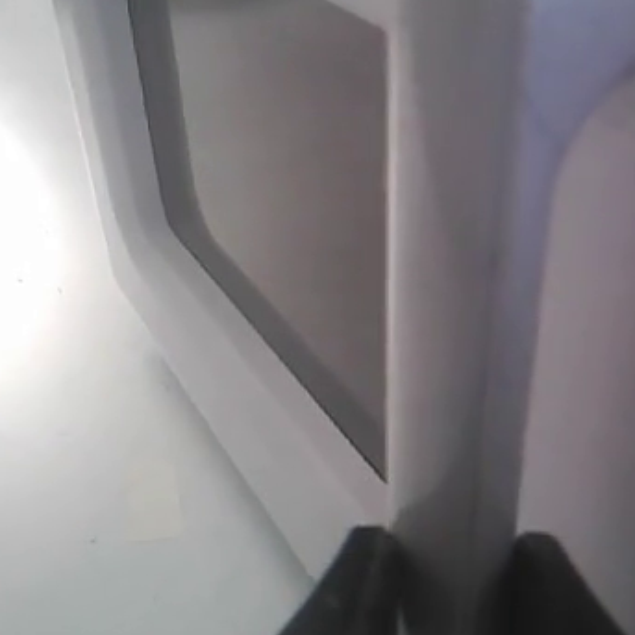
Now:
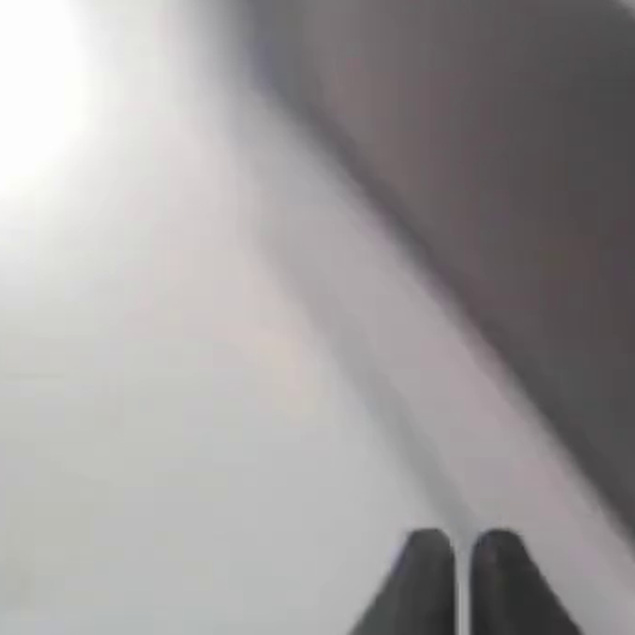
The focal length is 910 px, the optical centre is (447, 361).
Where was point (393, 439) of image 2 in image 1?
[260, 516]
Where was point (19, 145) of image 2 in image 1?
out of view
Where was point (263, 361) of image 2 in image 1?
[114, 476]
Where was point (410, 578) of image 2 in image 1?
on the gripper
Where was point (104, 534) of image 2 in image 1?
out of view
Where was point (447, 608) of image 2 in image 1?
on the gripper
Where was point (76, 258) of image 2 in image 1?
out of view
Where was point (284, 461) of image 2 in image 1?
[143, 568]
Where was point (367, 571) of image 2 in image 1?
out of view
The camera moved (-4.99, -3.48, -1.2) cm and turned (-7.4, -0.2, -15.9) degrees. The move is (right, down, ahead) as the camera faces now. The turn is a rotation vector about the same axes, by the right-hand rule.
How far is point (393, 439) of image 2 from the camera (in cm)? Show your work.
Match in image 1: (260, 516)
Lens distortion: small
Without the rotation = (260, 516) rotated by (7.4, 0.2, 15.9) degrees = (246, 343)
Shift in x = 246 - 393 = -147 px
Pixels from centre = 246 - 447 = -201 px
Depth = (focal length × move right - pixels from centre × move ahead) / shift = (910 × (-4.99) - (-201) × (-1.2)) / (-147) = (-4540.9 - 241.2) / (-147) = -4782.1 / (-147) = 32.5 cm
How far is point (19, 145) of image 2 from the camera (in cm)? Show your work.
Match in image 1: out of view, so can't triangulate
Estimated depth ≈ 38.6 cm
